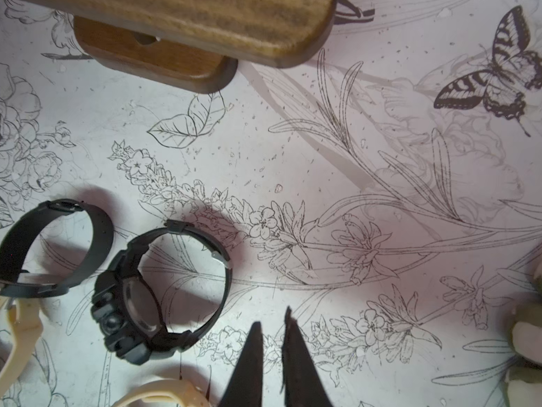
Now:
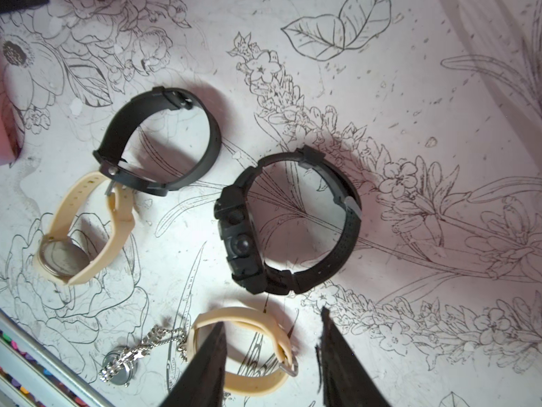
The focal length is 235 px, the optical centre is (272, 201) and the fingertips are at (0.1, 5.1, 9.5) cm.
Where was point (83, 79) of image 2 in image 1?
out of view
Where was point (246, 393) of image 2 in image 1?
out of view
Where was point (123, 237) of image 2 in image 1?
[28, 346]
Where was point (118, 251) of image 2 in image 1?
[29, 362]
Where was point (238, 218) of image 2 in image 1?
[107, 299]
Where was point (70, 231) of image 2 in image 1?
out of view
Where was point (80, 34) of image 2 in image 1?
out of view
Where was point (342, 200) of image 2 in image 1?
[213, 255]
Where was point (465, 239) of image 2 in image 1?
[327, 257]
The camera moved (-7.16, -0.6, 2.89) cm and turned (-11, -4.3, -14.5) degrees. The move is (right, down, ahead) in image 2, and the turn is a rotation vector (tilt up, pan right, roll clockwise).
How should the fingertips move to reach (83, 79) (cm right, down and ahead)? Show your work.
Match in image 1: out of view, so can't triangulate
Depth ~ 17.5 cm
Right of the camera ~ -14.1 cm
Down from the camera ~ -8.4 cm
Offset = (right, down, depth) - fingertips = (-14.1, -8.4, 17.5) - (0.1, 5.1, 9.5) = (-14.2, -13.5, 8.0) cm
Would the fingertips close on that exact spot? no
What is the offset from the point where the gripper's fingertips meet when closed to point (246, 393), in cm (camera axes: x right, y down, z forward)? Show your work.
Match in image 1: out of view, so can't triangulate
Depth ~ 15.2 cm
Right of the camera ~ -1.7 cm
Down from the camera ~ 11.6 cm
Offset = (right, down, depth) - fingertips = (-1.7, 11.6, 15.2) - (0.1, 5.1, 9.5) = (-1.8, 6.5, 5.7) cm
Would the fingertips close on that exact spot? no
